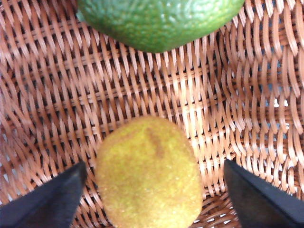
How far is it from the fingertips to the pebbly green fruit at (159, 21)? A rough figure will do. approx 8 cm
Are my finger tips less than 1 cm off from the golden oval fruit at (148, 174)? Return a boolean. false
